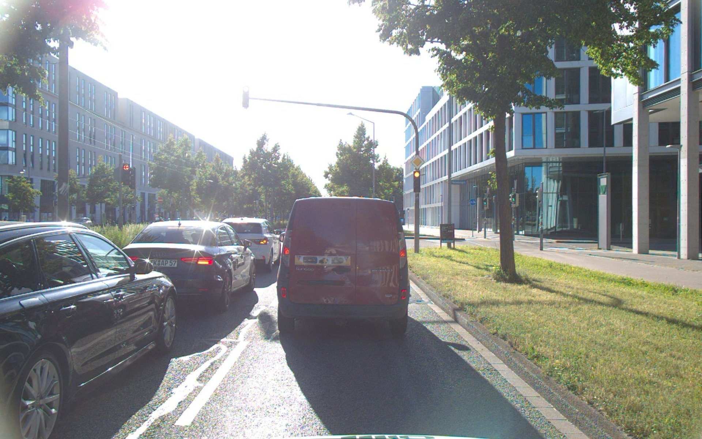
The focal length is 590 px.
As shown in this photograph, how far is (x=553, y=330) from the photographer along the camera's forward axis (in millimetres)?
7319

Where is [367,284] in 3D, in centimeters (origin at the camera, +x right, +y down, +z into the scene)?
(14, 82, 745)

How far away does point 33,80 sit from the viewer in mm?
15500

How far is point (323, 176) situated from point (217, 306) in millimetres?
60739

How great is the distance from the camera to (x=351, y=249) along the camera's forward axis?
7.45 meters

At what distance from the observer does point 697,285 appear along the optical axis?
15023 mm

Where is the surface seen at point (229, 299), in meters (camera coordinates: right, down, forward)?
(-2.08, 1.29, 9.63)

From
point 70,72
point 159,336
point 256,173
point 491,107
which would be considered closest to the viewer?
point 159,336

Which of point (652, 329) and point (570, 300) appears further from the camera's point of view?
point (570, 300)

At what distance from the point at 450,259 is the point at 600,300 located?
29.6 feet

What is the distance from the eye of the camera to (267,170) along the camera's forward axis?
68.2 meters

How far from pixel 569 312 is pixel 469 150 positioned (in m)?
60.3

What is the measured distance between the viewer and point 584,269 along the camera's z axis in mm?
19208

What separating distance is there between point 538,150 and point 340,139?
26698mm

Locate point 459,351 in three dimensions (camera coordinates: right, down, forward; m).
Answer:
(1.22, 1.53, 7.03)

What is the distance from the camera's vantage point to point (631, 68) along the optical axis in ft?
41.1

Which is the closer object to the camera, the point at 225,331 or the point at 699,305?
the point at 225,331

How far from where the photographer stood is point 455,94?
46.9ft

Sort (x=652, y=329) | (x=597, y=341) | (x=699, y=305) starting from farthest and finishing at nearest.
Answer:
(x=699, y=305)
(x=652, y=329)
(x=597, y=341)

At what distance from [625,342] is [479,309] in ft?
8.66

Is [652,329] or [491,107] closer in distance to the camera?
[652,329]

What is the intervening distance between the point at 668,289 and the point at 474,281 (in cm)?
473

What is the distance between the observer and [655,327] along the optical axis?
787 centimetres
